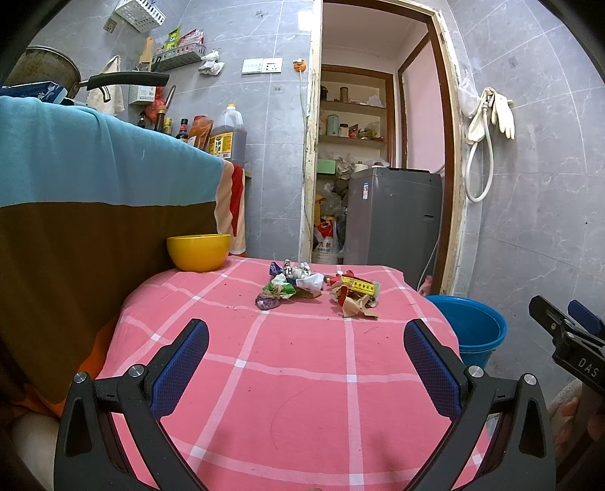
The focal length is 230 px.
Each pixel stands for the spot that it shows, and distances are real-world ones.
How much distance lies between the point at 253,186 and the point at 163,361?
865 millimetres

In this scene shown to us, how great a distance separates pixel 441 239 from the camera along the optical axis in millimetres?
1035

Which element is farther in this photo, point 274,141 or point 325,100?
point 325,100

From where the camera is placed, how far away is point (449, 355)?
0.237 feet

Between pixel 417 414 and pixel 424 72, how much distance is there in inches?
82.27

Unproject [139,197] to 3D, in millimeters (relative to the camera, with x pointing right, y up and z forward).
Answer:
(-235, 82, 264)

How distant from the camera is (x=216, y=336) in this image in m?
0.23

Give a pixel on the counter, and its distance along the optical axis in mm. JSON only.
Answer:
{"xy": [302, 377], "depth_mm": 187}

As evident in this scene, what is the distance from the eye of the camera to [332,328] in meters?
0.26

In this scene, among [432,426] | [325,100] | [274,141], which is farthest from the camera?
[325,100]

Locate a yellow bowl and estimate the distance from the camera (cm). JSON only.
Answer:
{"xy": [199, 250], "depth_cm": 38.8}

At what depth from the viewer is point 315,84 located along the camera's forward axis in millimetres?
779

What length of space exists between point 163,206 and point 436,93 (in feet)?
5.81

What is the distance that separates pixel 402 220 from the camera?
1269 millimetres

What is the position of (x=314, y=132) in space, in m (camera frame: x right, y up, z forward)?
(0.043, 0.485, 0.830)

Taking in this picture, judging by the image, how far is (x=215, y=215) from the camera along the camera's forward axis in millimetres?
588

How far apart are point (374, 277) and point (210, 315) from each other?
0.32m

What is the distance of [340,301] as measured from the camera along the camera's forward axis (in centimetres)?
32.1

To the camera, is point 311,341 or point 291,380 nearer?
point 291,380
